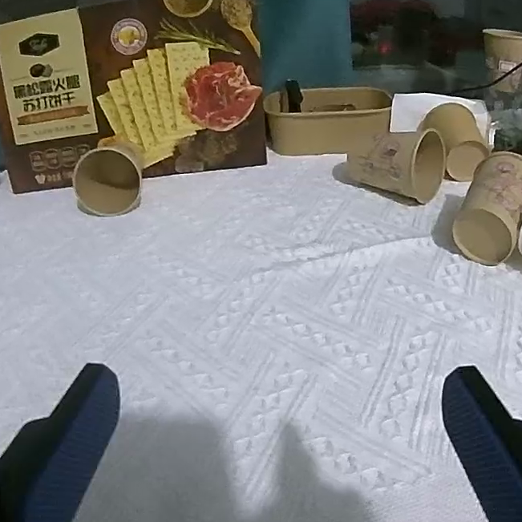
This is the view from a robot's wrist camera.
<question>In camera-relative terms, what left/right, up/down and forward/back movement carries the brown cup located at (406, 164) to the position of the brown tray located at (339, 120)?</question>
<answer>4.7 cm left, 7.4 cm up and 13.4 cm forward</answer>
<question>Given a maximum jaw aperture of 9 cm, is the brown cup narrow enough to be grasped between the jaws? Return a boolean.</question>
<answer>true</answer>
